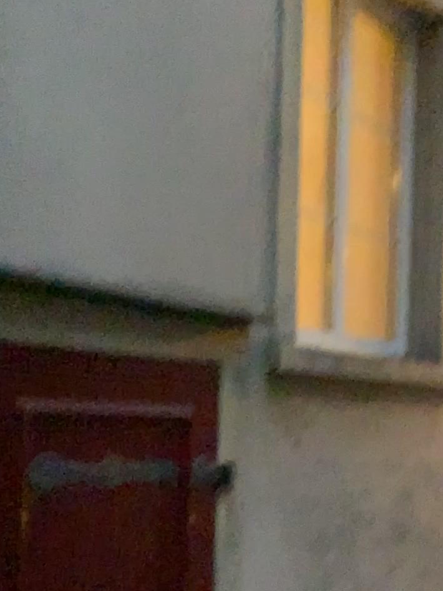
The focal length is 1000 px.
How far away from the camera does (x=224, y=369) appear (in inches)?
132

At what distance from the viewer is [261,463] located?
351 centimetres

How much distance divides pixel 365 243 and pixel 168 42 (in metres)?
1.77

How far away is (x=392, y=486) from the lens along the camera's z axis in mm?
4088

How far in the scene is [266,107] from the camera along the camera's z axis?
11.3ft

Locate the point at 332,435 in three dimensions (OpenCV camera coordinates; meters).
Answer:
(0.43, 0.54, 3.84)

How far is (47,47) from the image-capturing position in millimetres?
2706

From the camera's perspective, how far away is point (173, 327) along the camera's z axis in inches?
119

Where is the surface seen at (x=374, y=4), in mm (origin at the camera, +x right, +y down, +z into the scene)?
(699, -1319, 4637)

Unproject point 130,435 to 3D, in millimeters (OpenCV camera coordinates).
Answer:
(-261, 403, 2870)

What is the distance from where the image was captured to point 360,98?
4599mm

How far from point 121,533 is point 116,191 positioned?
38.5 inches

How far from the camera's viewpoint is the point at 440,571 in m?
4.27

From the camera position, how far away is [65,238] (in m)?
2.70
